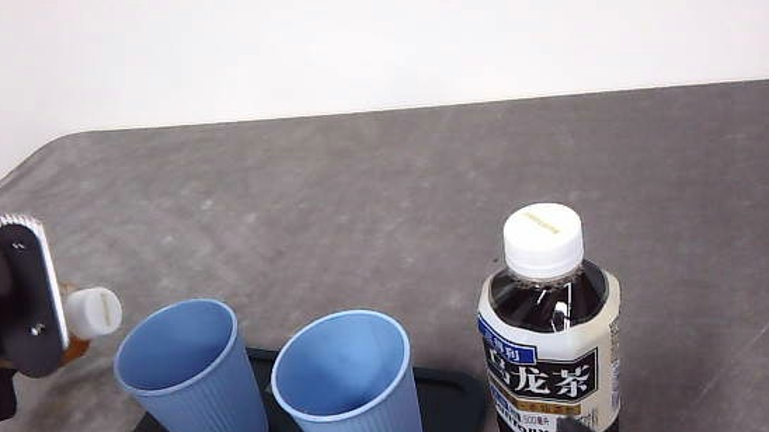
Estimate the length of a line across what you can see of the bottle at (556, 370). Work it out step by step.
Real size ≈ 5.6 cm
Edge pixels: (487, 370), (618, 370)
Size in the image = 618 − 487 = 131 px
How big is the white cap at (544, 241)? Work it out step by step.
Real size ≈ 2.9 cm
Edge pixels: (504, 241), (581, 241)
Size in the image = 581 − 504 = 77 px
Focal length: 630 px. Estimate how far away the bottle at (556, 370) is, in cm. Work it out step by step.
Distance from the camera = focal length × real size / size in the image = 630 × 5.6 / 131 = 26.9 cm
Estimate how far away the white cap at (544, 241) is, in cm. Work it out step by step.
Distance from the camera = focal length × real size / size in the image = 630 × 2.9 / 77 = 23.7 cm
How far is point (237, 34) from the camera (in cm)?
79.7
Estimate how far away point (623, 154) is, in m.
0.613
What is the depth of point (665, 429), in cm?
39.9
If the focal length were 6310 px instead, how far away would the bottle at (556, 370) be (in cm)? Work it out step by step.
Distance from the camera = focal length × real size / size in the image = 6310 × 5.6 / 131 = 269.7 cm
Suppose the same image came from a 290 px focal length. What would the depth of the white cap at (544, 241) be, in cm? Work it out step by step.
Distance from the camera = focal length × real size / size in the image = 290 × 2.9 / 77 = 10.9 cm
